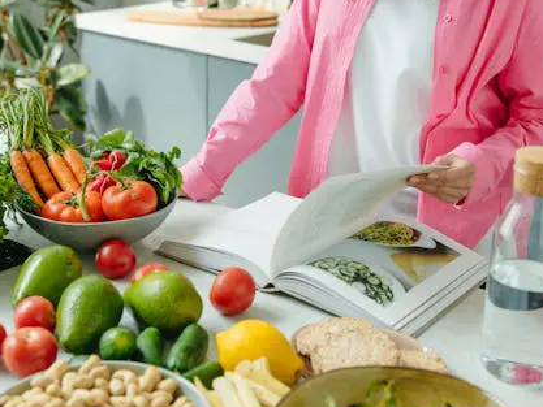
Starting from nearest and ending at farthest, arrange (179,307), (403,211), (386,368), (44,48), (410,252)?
1. (386,368)
2. (179,307)
3. (410,252)
4. (403,211)
5. (44,48)

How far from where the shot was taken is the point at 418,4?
151 centimetres

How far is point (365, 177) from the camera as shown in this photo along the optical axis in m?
1.12

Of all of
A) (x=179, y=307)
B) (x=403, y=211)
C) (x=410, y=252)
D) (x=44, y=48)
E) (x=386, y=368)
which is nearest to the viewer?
(x=386, y=368)

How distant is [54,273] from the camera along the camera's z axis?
1113 millimetres

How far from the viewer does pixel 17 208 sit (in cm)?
128

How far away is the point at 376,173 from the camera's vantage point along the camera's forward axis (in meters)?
1.14

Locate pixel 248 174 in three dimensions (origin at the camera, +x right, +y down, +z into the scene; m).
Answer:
(-0.07, -0.08, 2.60)

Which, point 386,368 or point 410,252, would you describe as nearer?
point 386,368

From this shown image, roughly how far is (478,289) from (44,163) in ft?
2.21

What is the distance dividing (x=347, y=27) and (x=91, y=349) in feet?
2.58

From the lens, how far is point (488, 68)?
1.44m

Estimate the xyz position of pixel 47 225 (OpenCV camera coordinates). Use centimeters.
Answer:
(-32, 3, 125)

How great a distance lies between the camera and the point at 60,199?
50.3 inches

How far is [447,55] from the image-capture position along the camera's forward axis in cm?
146

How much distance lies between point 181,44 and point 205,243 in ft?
4.70

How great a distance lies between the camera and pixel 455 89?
1480 millimetres

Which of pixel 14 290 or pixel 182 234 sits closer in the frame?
pixel 14 290

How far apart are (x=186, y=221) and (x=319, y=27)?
17.2 inches

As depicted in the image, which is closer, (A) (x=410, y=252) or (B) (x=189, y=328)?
(B) (x=189, y=328)

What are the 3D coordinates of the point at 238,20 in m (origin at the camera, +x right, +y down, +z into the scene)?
(-0.10, -0.58, 2.76)

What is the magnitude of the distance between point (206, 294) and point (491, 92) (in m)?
0.64

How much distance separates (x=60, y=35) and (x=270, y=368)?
2.36 m
